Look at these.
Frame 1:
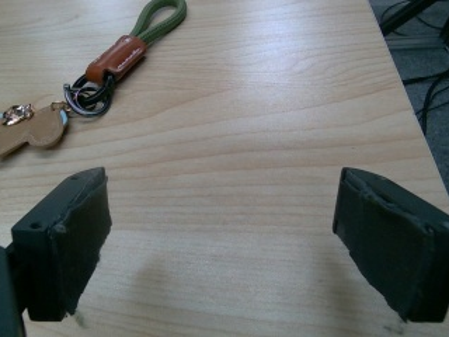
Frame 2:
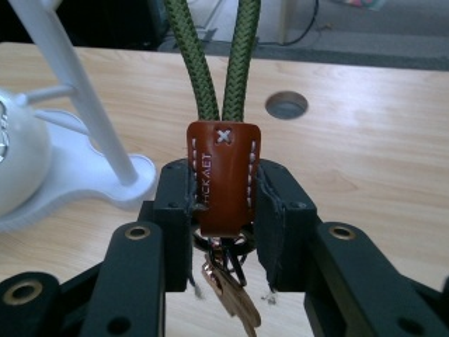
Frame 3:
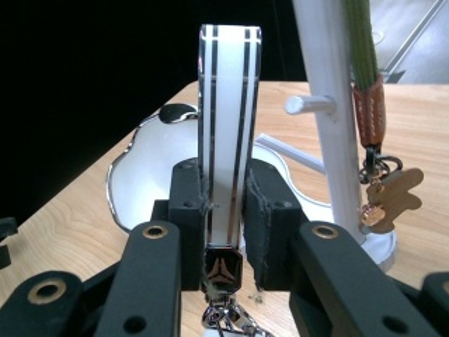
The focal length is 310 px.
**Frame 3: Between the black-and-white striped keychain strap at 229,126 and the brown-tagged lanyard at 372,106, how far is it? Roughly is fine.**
About 0.10 meters

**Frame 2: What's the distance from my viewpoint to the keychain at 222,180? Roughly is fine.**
About 0.09 meters

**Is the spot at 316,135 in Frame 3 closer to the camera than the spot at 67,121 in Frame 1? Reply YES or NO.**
NO

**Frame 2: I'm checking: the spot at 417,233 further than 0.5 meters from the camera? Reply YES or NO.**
NO

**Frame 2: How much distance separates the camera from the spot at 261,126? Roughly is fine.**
About 0.35 meters

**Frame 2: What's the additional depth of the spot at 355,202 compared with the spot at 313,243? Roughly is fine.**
About 0.21 meters

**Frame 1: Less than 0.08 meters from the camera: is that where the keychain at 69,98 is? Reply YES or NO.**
NO

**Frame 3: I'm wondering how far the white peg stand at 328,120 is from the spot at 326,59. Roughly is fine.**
About 0.03 meters

